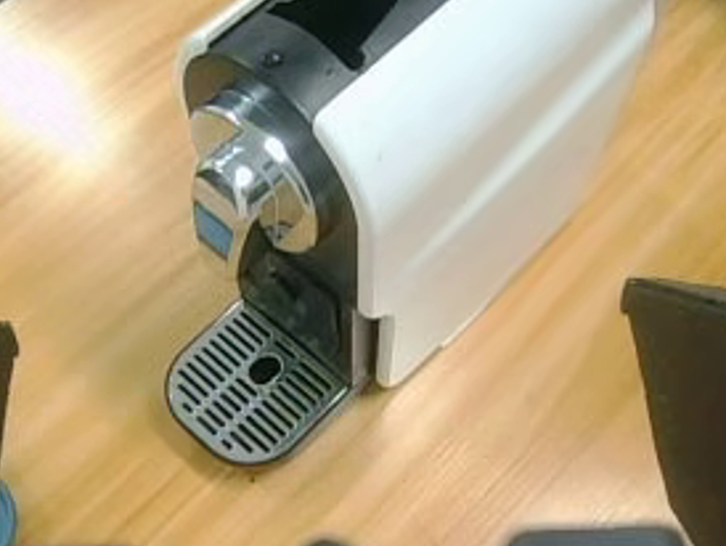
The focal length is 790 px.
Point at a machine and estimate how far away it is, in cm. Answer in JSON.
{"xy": [406, 104], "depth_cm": 26.0}
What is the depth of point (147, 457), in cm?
43.1
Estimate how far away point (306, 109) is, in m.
0.250
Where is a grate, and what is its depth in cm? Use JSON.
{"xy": [247, 385], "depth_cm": 41.9}
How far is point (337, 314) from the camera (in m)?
0.354
